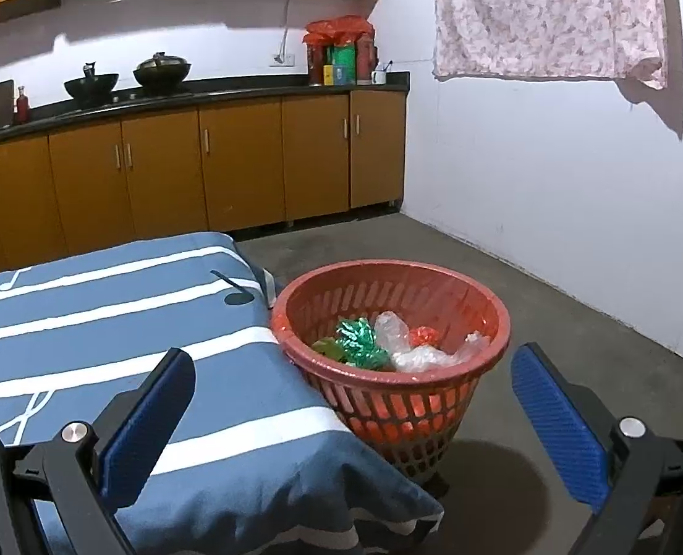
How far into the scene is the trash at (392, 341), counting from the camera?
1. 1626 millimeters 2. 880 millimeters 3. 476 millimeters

3

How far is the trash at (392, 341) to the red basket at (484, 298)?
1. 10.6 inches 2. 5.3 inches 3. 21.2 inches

2

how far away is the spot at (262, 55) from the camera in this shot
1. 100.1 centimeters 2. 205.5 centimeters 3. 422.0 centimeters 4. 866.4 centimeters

2

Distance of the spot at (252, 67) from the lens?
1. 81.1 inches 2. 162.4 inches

1

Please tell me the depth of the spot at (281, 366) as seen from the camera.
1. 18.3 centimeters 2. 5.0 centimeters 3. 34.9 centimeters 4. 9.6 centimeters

3

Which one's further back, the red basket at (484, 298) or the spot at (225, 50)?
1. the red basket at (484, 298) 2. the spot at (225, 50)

2

